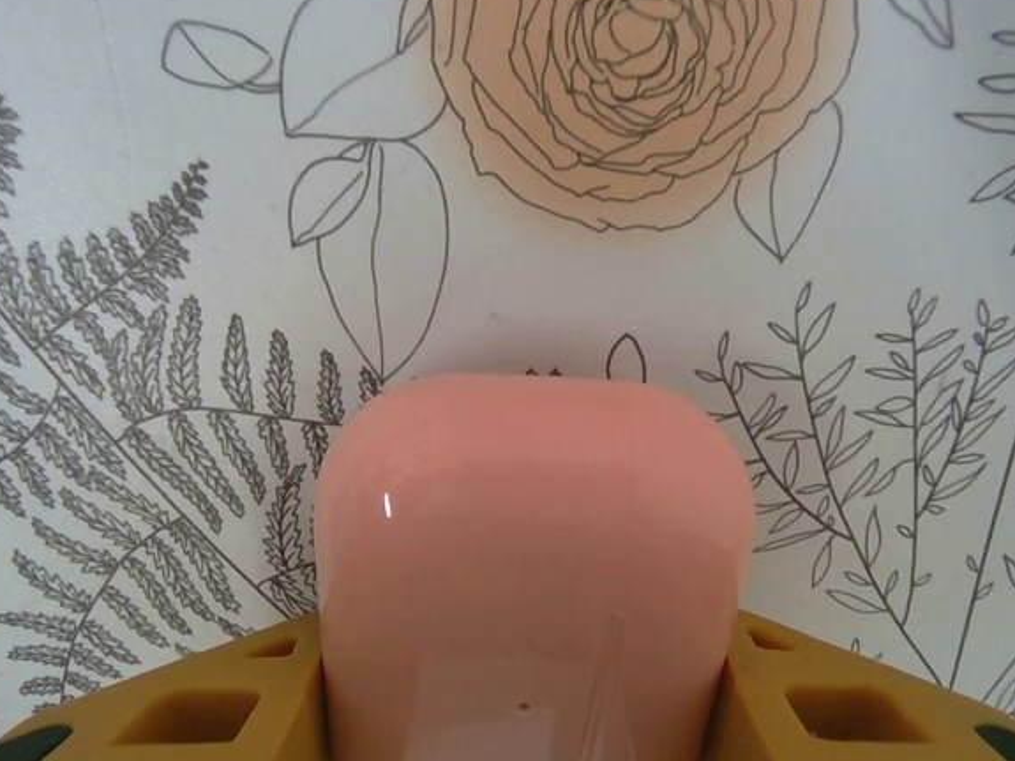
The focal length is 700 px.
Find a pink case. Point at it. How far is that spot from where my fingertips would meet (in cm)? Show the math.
Where the fingertips would meet: pixel (518, 649), depth ≈ 9.4 cm
Pink case: pixel (533, 539), depth ≈ 6.3 cm
Forward = object depth - fingertip depth = 6.3 - 9.4 = -3.1 cm
Right of the fingertips ≈ 0.1 cm
Down from the fingertips ≈ -2.1 cm
Distance = sqrt(forward^2 + right^2 + down^2) = sqrt((-3.1)^2 + 0.1^2 + (-2.1)^2) = 3.7 cm
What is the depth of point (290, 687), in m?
0.072
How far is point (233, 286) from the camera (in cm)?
7.5
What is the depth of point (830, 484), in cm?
8.7
